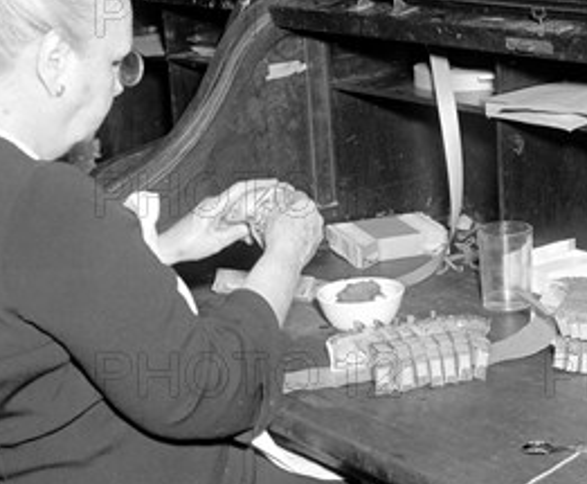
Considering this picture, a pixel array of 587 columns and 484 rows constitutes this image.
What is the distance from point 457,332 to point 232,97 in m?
0.81

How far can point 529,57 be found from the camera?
2.45m

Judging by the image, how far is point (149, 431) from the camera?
206cm

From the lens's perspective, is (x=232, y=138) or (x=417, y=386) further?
(x=232, y=138)

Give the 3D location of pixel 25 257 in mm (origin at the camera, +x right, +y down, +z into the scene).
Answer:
(-313, 19, 1935)

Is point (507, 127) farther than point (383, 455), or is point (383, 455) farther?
point (507, 127)

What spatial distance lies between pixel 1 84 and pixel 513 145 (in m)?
1.03

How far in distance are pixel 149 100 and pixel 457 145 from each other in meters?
1.15

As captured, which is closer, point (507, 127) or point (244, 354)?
point (244, 354)

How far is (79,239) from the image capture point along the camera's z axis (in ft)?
6.36

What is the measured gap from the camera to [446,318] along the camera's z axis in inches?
94.2

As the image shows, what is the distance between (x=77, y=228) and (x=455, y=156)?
3.45 ft

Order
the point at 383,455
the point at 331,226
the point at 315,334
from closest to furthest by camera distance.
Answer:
1. the point at 383,455
2. the point at 315,334
3. the point at 331,226

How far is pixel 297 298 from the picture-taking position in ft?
8.88

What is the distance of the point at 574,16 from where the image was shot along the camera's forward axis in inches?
93.9

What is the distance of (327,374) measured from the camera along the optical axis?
7.59ft

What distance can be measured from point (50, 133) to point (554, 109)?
0.84 metres

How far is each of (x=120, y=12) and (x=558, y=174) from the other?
973mm

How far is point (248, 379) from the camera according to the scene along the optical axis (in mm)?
2074

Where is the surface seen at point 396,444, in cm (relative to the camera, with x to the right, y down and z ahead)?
(13, 26, 208)

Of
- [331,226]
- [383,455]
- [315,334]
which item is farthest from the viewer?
[331,226]

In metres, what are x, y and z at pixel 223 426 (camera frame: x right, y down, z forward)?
(-0.09, 0.23, 2.09)

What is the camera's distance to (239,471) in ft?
7.35
